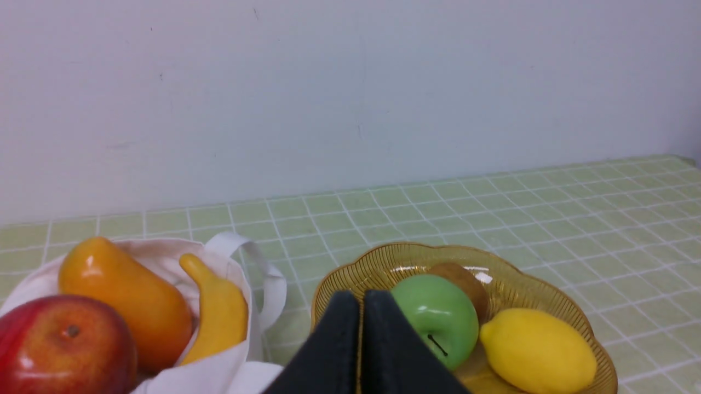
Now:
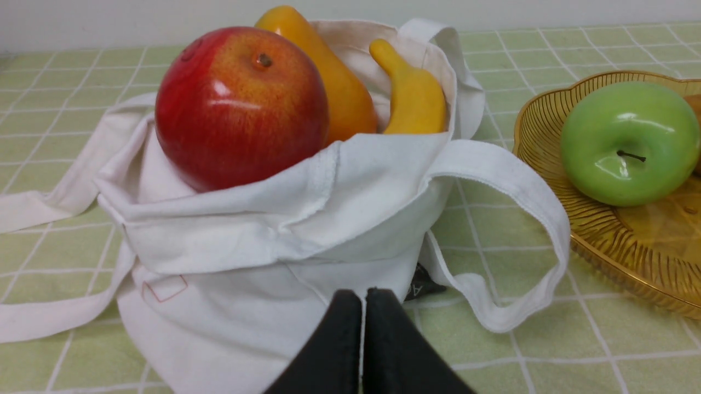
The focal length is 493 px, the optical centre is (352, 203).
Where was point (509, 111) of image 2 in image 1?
[312, 278]
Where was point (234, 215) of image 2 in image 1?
out of view
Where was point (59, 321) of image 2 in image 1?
out of view
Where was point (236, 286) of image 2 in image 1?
out of view
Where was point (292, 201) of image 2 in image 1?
out of view
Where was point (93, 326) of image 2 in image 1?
out of view
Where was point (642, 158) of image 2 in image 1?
hidden
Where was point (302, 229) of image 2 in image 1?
out of view
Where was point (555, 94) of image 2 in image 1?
[344, 269]
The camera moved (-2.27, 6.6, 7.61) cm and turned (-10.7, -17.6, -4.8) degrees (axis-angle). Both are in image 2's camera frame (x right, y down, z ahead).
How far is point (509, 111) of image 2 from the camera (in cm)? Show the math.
In image 1: (312, 278)
Lens distortion: small
Corrected for the turn = (312, 278) rotated by (10.7, 17.6, 4.8) degrees = (463, 188)
Shift in y = 188 − 111 = 77 px
Pixels from centre = 188 − 203 = -15 px
Depth = (focal length × move down − pixels from centre × move ahead) / shift = (493 × 6.6 − (-15) × 7.61) / 77 = (3253.8 − (-114.15)) / 77 = 3367.95 / 77 = 43.7 cm
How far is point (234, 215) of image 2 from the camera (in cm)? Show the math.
In image 1: out of view, so can't triangulate
Depth by eye ≈ 21.2 cm
